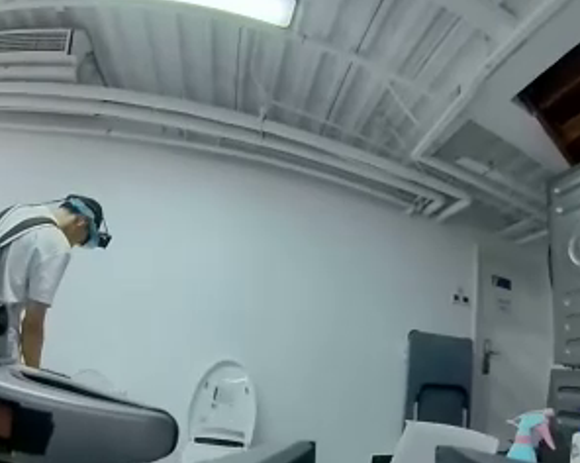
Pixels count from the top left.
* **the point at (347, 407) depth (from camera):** 1.87 m
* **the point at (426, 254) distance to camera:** 2.44 m
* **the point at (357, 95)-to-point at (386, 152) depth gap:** 0.39 m
